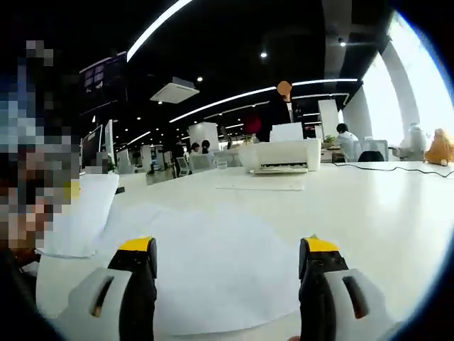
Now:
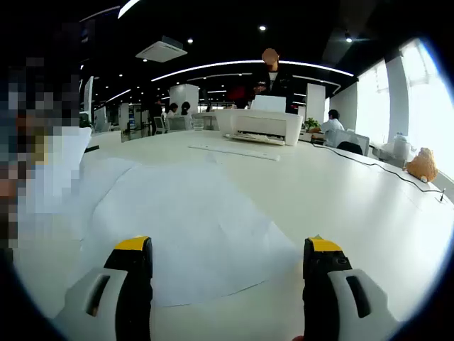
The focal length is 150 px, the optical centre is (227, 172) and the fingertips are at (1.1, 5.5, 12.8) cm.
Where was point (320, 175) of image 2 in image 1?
[345, 195]
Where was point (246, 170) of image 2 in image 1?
[274, 206]
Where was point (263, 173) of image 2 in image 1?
[291, 206]
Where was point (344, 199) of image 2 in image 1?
[371, 214]
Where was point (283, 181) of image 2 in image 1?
[311, 211]
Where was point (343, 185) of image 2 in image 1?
[369, 200]
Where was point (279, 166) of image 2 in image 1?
[304, 195]
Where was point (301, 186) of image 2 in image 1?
[329, 212]
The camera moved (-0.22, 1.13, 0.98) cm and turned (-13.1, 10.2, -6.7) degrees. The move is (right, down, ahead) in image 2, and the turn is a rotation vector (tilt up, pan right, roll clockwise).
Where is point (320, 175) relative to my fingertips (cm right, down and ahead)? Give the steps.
In image 1: (345, 195)
Lens distortion: too large to triangulate
Estimated depth ≈ 29.3 cm
Right of the camera ≈ 21.1 cm
Down from the camera ≈ 0.7 cm
From the fingertips = (right, down, depth) - fingertips = (21.1, 0.7, 29.3) - (1.1, 5.5, 12.8) = (20.0, -4.8, 16.5) cm
Between the fingers? no
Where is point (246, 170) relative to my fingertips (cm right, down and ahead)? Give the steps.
In image 1: (274, 206)
Lens distortion: small
Without the rotation = (274, 206) rotated by (13.1, -10.2, 6.7) degrees = (243, 174)
Shift in y = 174 - 170 = 4 px, too small to triangulate
Estimated depth ≈ 30.5 cm
Right of the camera = (x - centre x) · depth / focal length = (246 - 227) · 30.5 / 150 = 3.9 cm
Down from the camera = (y - centre y) · depth / focal length = (170 - 172) · 30.5 / 150 = -0.4 cm
From the fingertips = (right, down, depth) - fingertips = (3.9, -0.4, 30.5) - (1.1, 5.5, 12.8) = (2.8, -5.9, 17.7) cm
Between the fingers? no
